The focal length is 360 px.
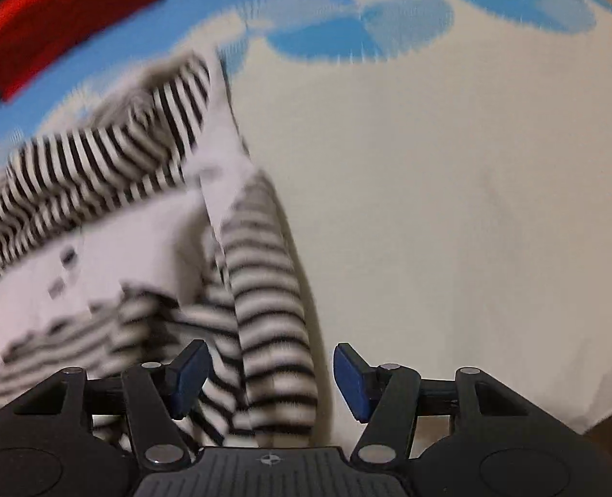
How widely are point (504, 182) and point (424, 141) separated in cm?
7.4

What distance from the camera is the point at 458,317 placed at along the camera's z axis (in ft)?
0.712

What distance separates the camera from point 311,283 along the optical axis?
0.247 metres

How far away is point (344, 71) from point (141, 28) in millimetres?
456

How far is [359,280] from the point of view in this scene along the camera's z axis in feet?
0.791

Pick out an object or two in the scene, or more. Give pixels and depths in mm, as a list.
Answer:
- red cushion (68, 12): 593 mm

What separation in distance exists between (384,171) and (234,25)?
13.87 inches

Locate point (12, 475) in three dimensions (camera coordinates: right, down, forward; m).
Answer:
(-0.047, 0.037, 0.035)

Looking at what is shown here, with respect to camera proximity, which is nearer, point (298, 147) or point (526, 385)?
point (526, 385)

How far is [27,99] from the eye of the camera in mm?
545

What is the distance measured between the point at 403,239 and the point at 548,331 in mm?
123

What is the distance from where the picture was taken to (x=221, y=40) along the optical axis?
432 mm

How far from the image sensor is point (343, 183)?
10.93 inches

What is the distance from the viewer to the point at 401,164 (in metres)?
0.276

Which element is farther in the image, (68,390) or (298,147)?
(298,147)

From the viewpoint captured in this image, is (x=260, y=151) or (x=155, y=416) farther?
(x=260, y=151)

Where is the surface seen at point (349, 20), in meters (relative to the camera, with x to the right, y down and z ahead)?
(0.062, -0.293, 0.397)

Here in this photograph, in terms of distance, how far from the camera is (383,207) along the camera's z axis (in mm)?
262
